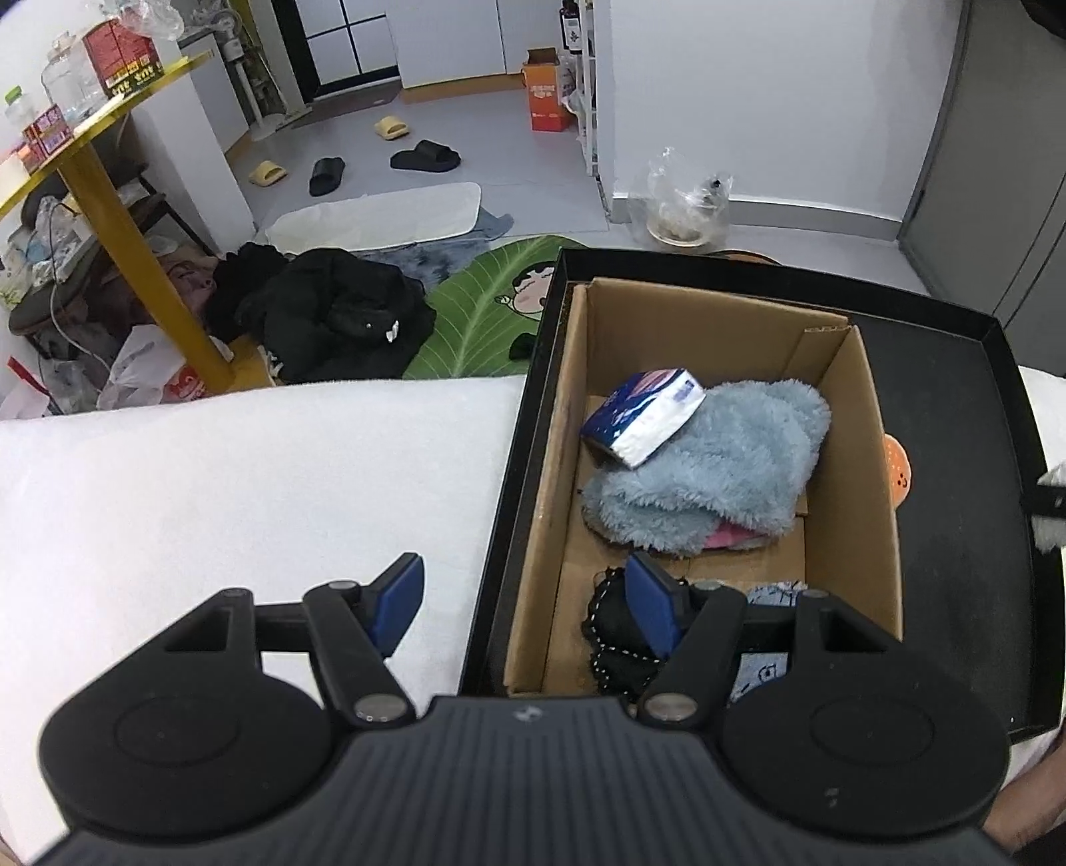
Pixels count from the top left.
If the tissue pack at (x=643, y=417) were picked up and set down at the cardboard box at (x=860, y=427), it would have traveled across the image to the right.
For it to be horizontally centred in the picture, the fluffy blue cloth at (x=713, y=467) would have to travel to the left.
